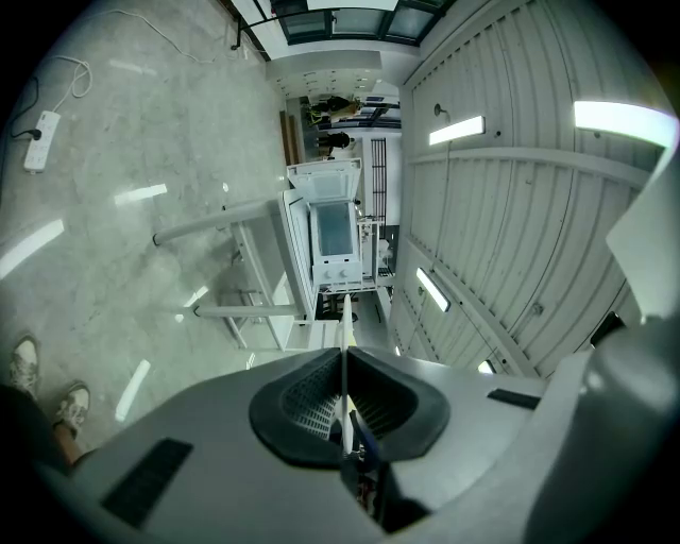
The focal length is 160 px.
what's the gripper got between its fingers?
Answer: a thin, pale object seen edge-on
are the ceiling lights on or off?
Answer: the ceiling lights are on.
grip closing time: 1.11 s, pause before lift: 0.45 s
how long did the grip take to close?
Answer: 1.11 s
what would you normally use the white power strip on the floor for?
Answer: it's for plugging several electrical devices into one outlet.
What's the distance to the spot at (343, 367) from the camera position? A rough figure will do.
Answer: 0.1 meters
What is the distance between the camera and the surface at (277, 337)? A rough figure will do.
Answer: 1.1 meters
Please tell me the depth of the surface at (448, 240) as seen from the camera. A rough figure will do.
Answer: 2.7 meters
